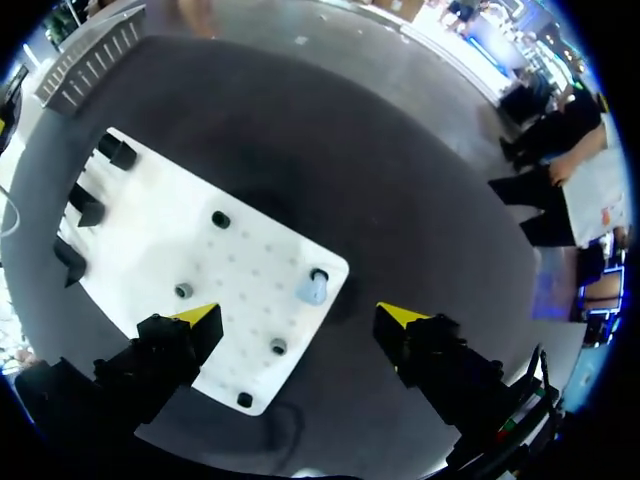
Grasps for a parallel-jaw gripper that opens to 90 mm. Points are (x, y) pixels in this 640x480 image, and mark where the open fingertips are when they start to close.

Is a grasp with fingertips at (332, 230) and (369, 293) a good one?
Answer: No

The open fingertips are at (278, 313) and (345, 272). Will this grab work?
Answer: No

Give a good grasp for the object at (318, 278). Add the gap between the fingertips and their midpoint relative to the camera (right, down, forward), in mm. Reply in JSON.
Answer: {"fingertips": [[297, 274], [332, 305]], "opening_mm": 34, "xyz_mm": [5, 40, 145]}

